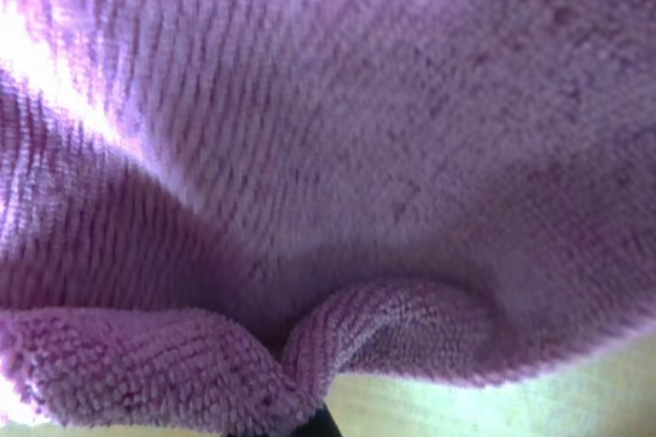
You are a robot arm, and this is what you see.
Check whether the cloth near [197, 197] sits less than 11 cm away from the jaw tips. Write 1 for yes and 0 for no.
1
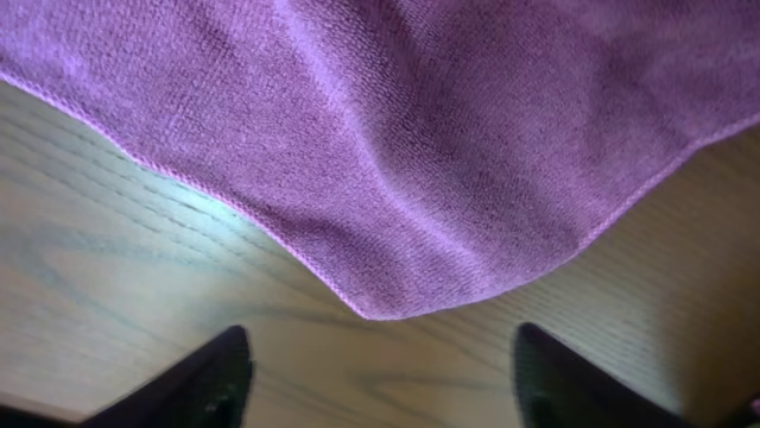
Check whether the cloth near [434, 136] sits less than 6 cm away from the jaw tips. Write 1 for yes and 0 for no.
0
